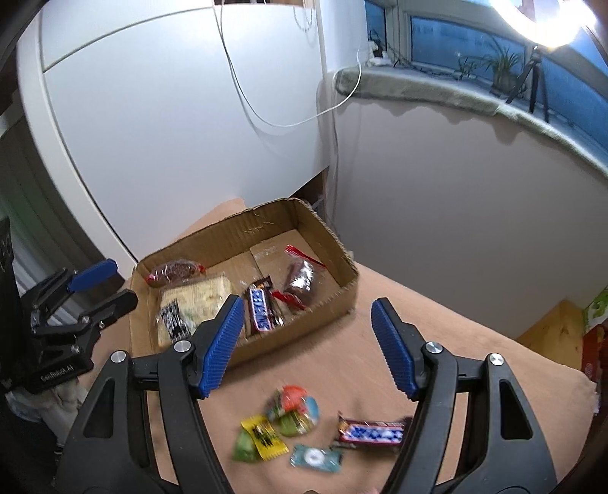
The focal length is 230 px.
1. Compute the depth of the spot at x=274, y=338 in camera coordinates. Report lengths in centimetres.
Its depth is about 20.6 centimetres.
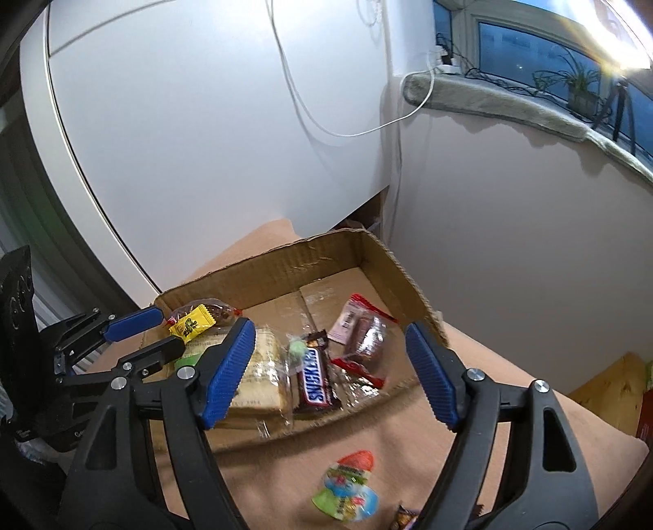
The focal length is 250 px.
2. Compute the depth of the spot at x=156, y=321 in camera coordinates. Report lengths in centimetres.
Its depth is about 17.2 centimetres.
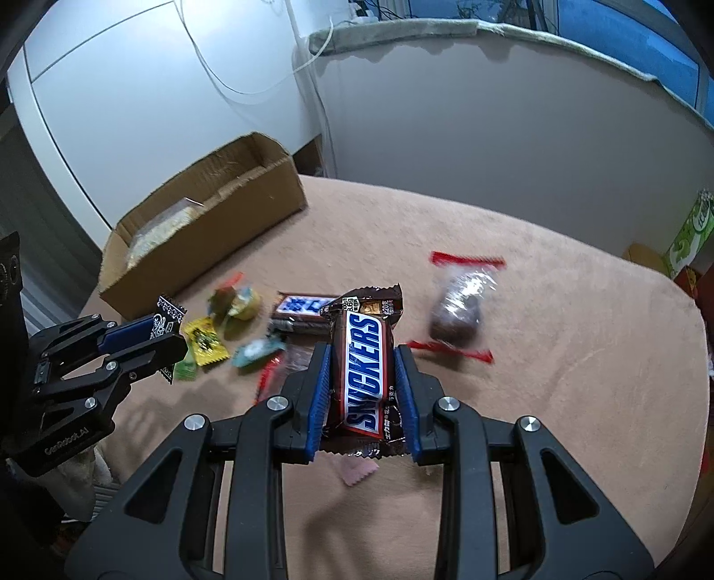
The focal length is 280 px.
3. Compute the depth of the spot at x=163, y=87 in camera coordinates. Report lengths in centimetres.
Its depth is about 30.8 centimetres.
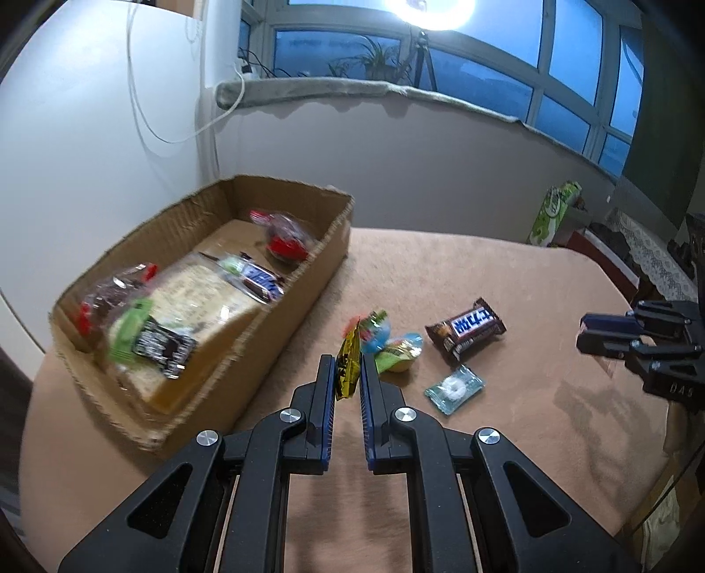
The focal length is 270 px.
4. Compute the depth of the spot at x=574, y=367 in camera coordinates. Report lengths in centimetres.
Its depth is about 19.9 centimetres.
